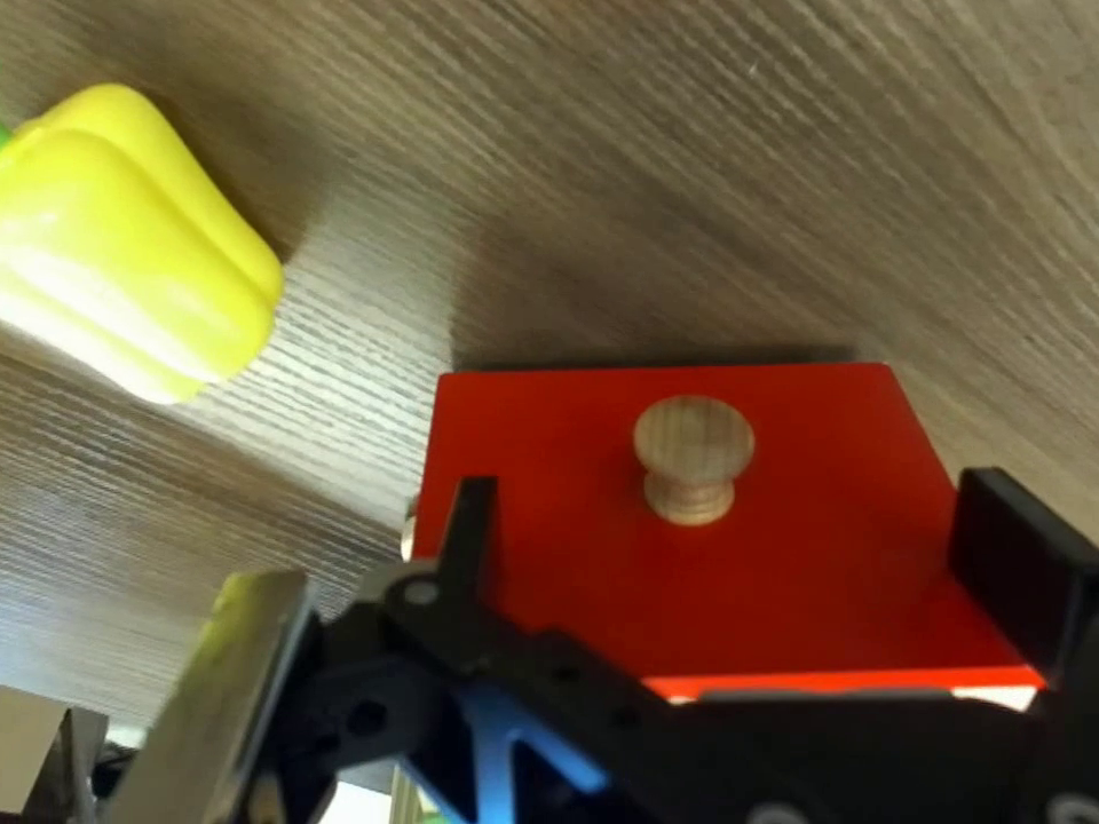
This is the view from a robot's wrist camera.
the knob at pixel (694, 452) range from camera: 16.6cm.
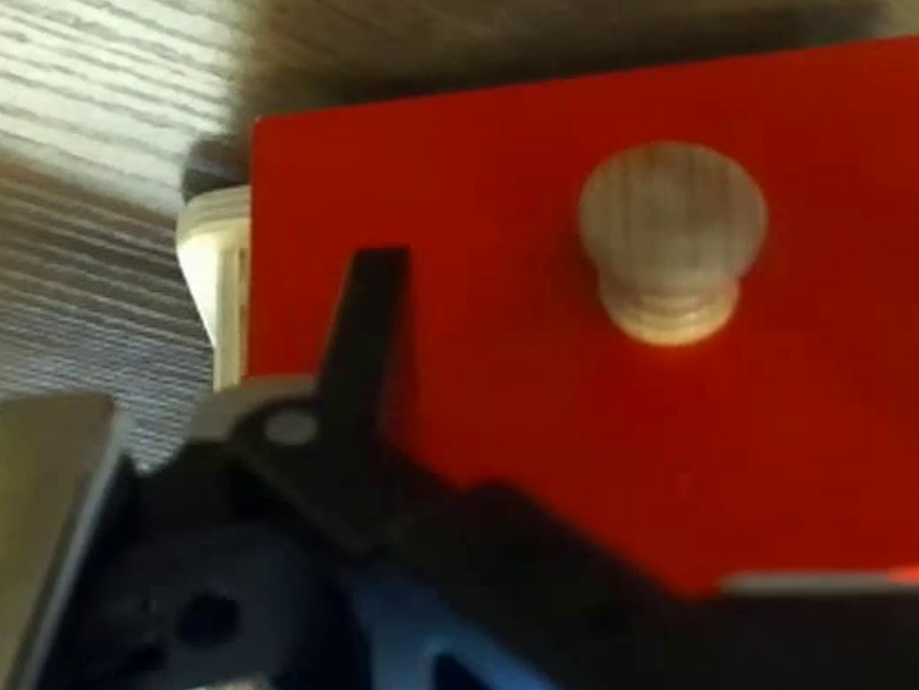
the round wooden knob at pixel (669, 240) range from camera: 16.6cm.
